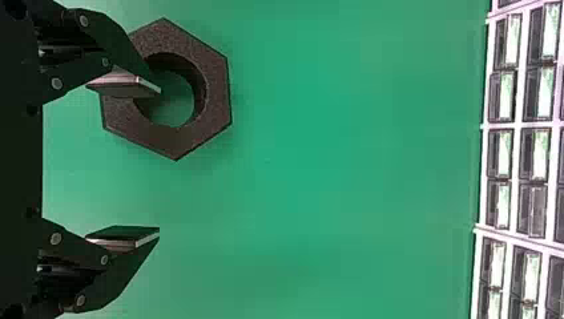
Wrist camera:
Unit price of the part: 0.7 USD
How far is it from the spot at (298, 166) over to the nut seen at (212, 100)? Give it in millimeters. Tell me briefly.
Answer:
Looks like 132 mm.
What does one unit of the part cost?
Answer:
One unit of the part costs 0.7 USD.
Determine whether the nut seen at (212, 100) or the spot at (105, 106) is closer to the camera. Tell me briefly.
Answer:
That's the spot at (105, 106).
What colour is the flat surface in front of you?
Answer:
Green.
How far from the spot at (105, 215) is the spot at (315, 39)? Give it in millimeters. Tell me briefly.
Answer:
Close to 260 mm.
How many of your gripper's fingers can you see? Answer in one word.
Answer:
Two
depth from camera for the spot at (315, 39)
Give it in millimeters. Tell me briefly.
Answer:
About 306 mm from the camera.
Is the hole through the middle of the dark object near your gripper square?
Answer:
No, it's round.
